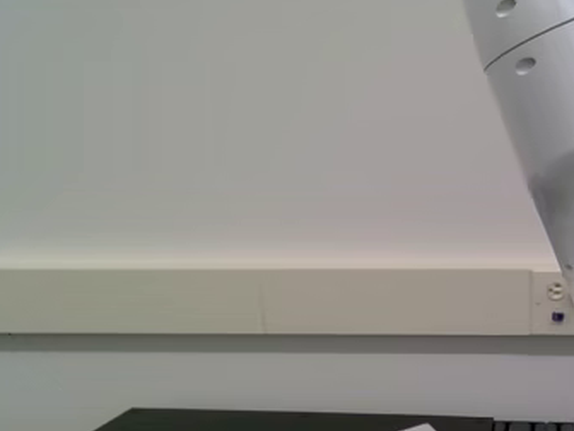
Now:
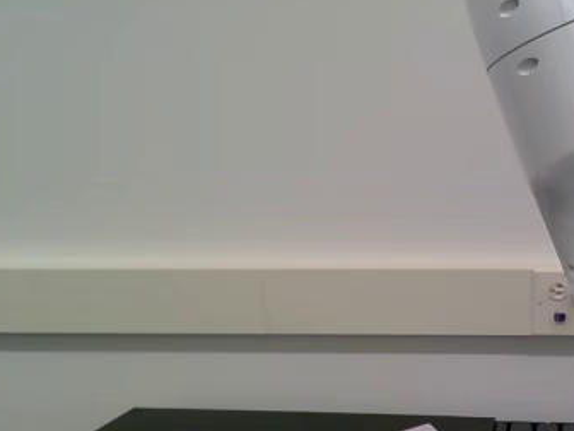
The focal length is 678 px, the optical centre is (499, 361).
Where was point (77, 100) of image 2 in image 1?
[2, 17]
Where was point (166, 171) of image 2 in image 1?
[110, 90]
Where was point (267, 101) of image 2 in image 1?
[206, 2]
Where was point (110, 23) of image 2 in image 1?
out of view
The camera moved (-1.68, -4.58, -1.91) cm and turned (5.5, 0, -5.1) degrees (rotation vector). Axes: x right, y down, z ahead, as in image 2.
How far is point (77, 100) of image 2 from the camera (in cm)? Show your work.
Match in image 1: (2, 17)
Lens distortion: too large to triangulate
Depth ≈ 83.6 cm
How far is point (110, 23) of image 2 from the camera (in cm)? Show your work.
Match in image 1: out of view, so can't triangulate
Depth ≈ 80.9 cm
